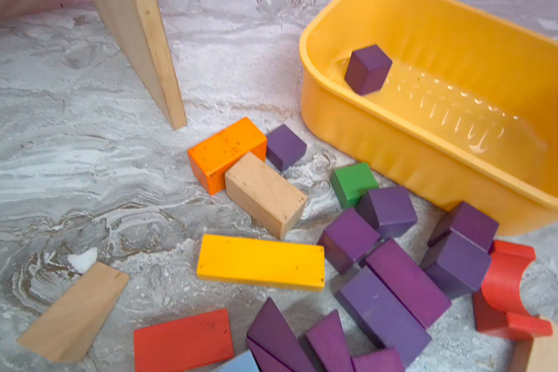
When sizing up the yellow block at [279, 265] and the red block at [180, 345], the larger one is the yellow block.
The distance from the camera to the yellow block at [279, 265] is 0.202 metres.
The breadth of the yellow block at [279, 265] is about 0.031 metres.
